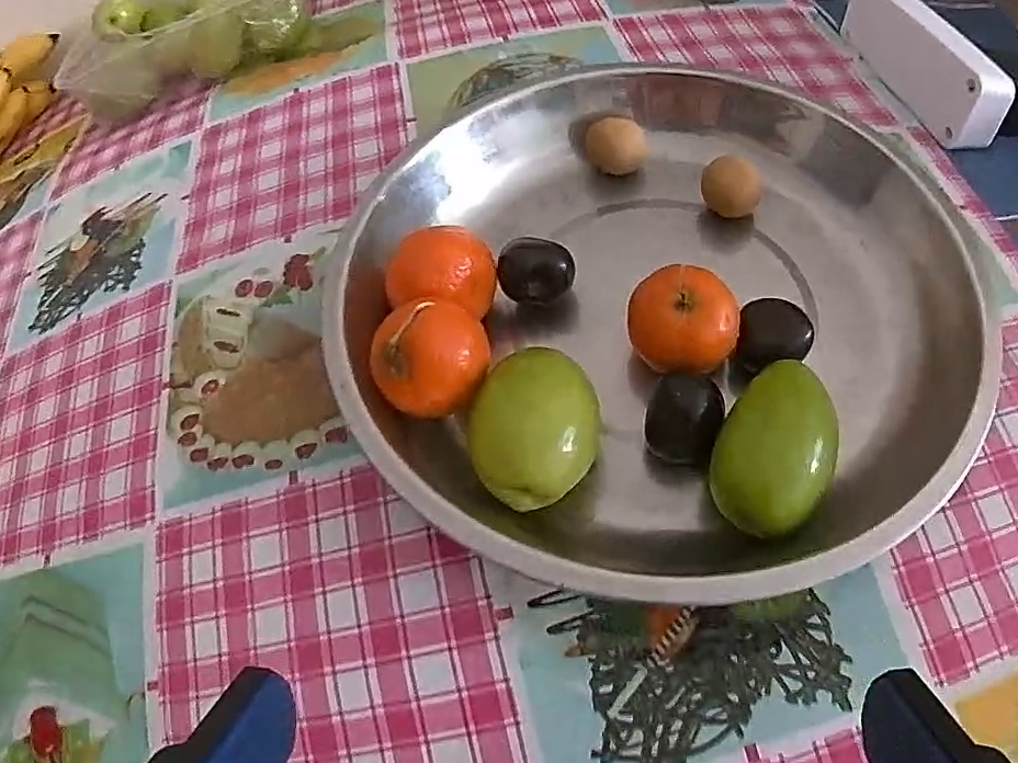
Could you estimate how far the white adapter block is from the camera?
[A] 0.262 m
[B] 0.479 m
[A] 0.262 m
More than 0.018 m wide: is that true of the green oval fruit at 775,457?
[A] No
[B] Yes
[B] Yes
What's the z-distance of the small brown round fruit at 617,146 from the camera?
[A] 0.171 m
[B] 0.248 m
[B] 0.248 m
